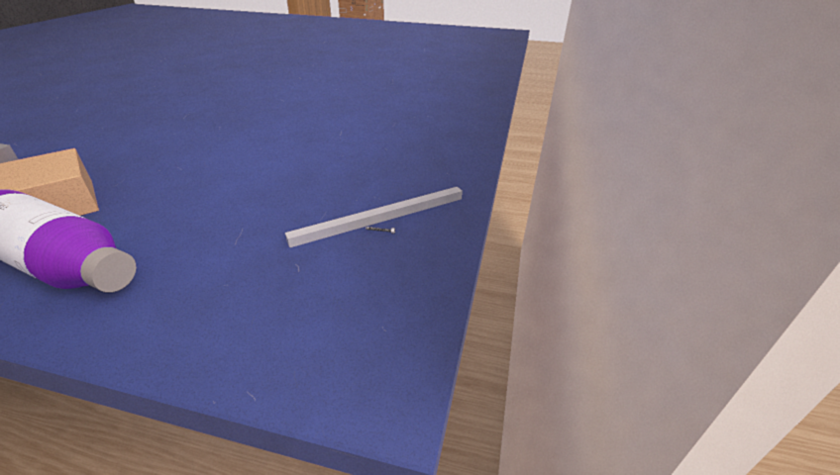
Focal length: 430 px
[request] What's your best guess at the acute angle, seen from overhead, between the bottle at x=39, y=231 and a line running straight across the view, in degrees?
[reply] about 26°
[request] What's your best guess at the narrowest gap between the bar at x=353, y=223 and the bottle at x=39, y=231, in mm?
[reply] about 112 mm
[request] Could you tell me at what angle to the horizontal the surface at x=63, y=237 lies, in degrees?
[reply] about 29°
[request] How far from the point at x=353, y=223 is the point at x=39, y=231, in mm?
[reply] about 228 mm
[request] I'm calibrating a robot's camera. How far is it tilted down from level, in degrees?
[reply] about 37°
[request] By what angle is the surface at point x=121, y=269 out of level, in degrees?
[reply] about 90°
